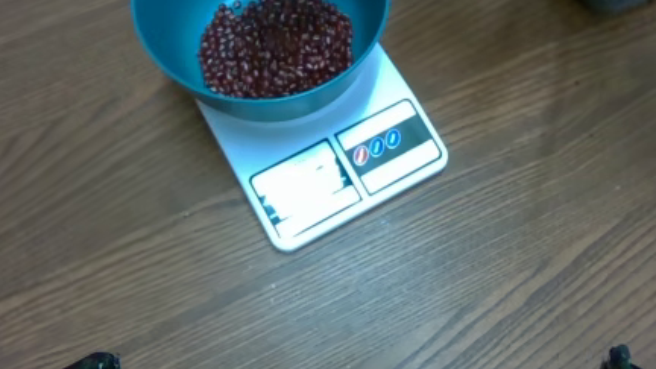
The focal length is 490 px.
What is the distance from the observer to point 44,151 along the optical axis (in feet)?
1.340

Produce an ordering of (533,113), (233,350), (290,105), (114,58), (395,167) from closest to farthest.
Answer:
(290,105), (233,350), (395,167), (533,113), (114,58)

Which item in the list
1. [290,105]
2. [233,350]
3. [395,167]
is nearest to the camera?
[290,105]

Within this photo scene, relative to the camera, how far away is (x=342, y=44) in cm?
37.6

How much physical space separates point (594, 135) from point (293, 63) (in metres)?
0.256

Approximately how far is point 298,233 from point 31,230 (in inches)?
7.99

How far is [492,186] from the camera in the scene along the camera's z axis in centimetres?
38.8

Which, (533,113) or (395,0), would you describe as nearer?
(533,113)

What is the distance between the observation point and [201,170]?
399 mm

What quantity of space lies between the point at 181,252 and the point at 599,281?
12.52 inches

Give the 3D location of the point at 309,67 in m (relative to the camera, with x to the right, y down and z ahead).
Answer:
(-0.013, -0.086, 0.371)

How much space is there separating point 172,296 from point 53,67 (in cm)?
22.6

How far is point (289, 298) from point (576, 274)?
21.9 cm

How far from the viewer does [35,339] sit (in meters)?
0.358

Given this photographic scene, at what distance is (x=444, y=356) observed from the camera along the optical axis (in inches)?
13.54

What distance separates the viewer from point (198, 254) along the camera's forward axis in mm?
376

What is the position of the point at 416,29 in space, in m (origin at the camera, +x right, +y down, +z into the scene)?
(0.080, -0.138, 0.441)

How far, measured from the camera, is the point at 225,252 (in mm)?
375

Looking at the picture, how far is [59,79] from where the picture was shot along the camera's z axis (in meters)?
0.432

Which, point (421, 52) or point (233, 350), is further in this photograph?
point (421, 52)

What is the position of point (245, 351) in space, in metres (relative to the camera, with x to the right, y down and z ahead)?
(-0.058, 0.119, 0.350)

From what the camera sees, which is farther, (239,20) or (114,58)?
(114,58)

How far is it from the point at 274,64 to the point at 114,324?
22.0 centimetres
